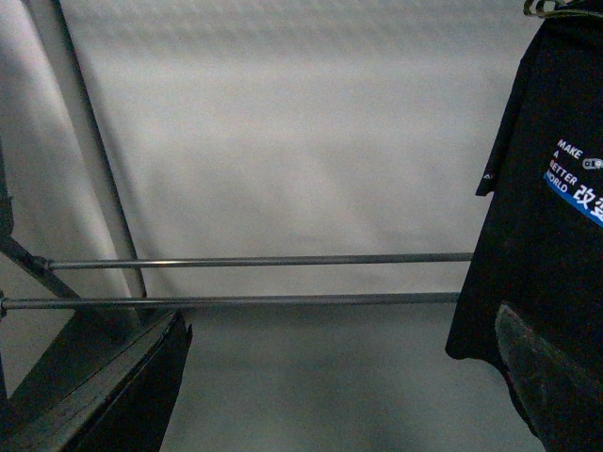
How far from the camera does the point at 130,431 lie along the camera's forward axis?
0.242 ft

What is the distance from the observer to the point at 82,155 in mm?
1252

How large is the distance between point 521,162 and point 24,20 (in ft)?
4.203

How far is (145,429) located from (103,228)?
1.515 meters

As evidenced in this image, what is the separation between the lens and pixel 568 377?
0.245 ft

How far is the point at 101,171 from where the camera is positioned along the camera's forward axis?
1358 millimetres

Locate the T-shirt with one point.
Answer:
[542,255]

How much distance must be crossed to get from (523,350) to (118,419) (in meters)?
0.088

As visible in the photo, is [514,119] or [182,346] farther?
[514,119]

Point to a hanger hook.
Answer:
[546,8]

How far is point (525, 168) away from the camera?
0.634m

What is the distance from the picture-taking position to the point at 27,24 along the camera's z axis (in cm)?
103.1

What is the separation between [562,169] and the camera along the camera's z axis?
58.0cm

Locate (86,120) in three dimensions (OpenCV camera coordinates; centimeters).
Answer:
(-71.9, -36.9, 124.0)

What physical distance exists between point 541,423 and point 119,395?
3.53 inches

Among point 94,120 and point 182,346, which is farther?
point 94,120

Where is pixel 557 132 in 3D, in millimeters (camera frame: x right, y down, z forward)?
(397, -153, 577)

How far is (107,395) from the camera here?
0.069 meters

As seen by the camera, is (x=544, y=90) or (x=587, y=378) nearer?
(x=587, y=378)
